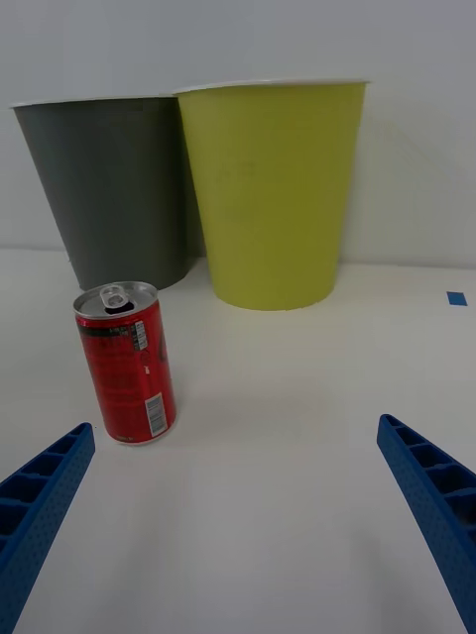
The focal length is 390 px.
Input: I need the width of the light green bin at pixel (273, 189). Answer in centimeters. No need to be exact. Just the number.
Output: 16
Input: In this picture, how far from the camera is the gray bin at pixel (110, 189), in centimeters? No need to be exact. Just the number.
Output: 44
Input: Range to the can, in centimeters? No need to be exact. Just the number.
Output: 24
